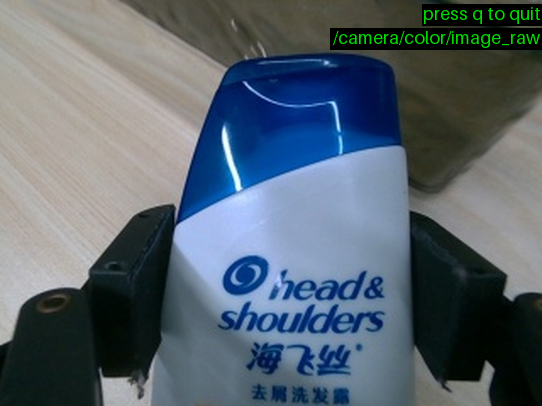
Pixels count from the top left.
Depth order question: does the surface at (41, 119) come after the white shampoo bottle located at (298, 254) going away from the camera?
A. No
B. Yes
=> B.
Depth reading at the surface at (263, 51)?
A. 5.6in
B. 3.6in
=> A.
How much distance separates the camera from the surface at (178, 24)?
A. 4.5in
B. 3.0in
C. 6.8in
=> C.
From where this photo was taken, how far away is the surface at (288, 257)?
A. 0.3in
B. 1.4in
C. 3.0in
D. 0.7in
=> C.
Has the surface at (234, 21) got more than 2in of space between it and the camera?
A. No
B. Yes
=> B.
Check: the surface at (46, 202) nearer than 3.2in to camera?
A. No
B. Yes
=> A.
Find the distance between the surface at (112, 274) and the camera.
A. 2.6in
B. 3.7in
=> A.
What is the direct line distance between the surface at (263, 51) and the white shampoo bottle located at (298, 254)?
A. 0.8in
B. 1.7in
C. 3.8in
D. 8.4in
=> C.
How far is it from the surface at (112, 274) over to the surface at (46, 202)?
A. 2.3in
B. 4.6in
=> B.
